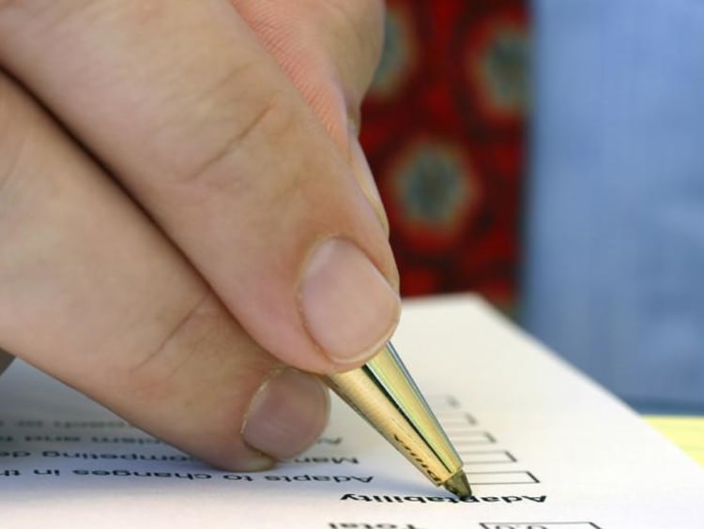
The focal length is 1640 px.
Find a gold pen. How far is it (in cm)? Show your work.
Location: (403, 417)
Edges: (359, 369), (470, 494)
Size in the image = sqrt((470 - 359)^2 + (494 - 369)^2) = 167 px
Real size: about 1.8 cm
Depth = focal length * real size / size in the image = 1640 * 1.8 / 167 = 17.7 cm
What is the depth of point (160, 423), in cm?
17.7
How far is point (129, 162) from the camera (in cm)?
16.1
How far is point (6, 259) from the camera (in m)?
0.162
